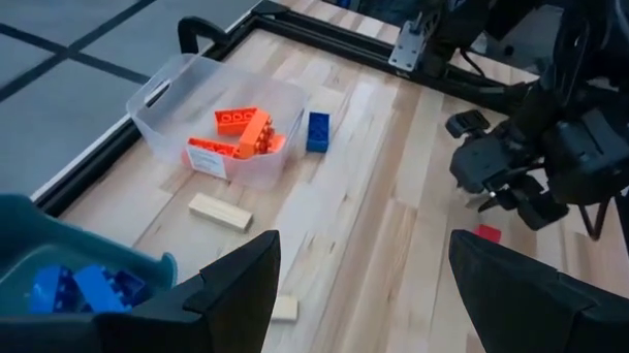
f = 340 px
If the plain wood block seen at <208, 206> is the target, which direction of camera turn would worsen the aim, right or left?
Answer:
right
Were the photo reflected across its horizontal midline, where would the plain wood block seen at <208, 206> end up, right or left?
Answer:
left
